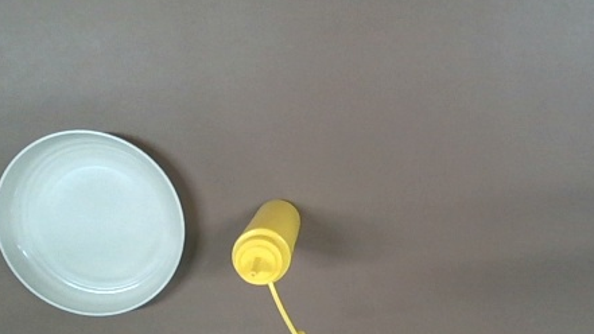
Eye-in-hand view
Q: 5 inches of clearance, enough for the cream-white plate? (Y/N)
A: N
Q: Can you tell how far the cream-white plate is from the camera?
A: around 21.8 inches
